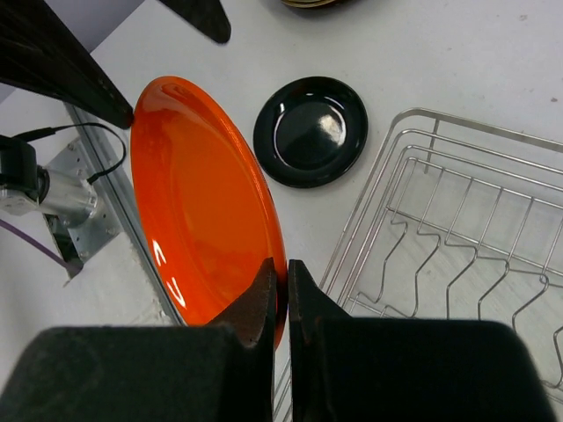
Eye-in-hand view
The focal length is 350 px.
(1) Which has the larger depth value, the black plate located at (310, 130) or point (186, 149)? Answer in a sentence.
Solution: As for the black plate located at (310, 130) and point (186, 149), the farther away is the black plate located at (310, 130).
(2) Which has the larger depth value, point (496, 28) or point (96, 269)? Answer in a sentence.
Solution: As for point (496, 28) and point (96, 269), the farther away is point (96, 269).
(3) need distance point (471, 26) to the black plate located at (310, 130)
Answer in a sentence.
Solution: Between point (471, 26) and the black plate located at (310, 130), the distance is 229 mm.
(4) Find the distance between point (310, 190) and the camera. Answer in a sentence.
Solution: In camera coordinates, point (310, 190) has a depth of 439 mm.
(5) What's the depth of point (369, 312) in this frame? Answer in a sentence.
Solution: In this image, the depth of point (369, 312) is roughly 390 mm.
